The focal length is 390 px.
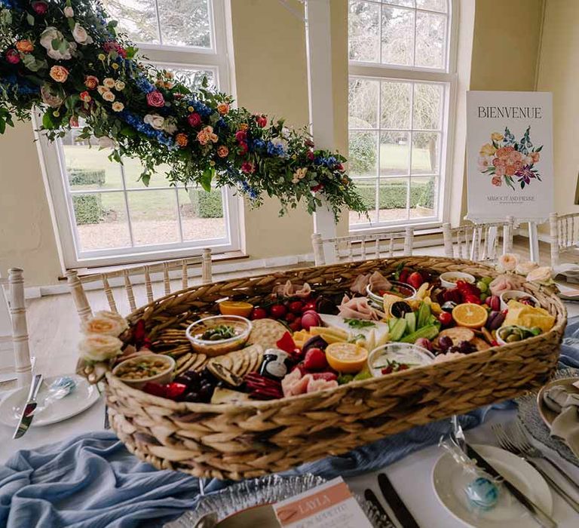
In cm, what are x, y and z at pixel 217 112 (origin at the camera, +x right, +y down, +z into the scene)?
(-27, -56, 145)

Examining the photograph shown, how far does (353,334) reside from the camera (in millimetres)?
762

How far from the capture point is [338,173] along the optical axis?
65.5 inches

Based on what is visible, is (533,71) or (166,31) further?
(533,71)

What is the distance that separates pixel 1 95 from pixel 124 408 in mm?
1089

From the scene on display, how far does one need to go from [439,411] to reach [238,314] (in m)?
0.46

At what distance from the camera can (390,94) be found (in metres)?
3.89

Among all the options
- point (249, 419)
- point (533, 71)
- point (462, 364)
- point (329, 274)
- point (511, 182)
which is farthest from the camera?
point (533, 71)

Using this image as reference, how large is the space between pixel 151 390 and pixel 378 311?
1.70 ft

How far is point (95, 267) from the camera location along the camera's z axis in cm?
332

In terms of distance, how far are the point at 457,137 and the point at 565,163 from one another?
1.12m

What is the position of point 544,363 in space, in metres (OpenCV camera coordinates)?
(0.40, 0.16, 0.61)

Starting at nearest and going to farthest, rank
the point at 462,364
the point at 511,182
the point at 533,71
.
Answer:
the point at 462,364, the point at 511,182, the point at 533,71

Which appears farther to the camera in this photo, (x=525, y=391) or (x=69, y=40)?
(x=69, y=40)

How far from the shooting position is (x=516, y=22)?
4.01 m

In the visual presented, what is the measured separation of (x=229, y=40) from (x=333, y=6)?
94 cm

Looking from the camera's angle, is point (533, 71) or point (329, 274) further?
point (533, 71)

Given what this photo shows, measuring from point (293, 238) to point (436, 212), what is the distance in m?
1.80

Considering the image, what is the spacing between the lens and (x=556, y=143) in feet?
13.7

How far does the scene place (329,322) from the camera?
829mm

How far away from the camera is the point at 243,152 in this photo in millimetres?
1479

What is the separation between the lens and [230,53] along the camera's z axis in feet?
10.7

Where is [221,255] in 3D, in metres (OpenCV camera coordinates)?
(-0.63, -0.08, 3.65)
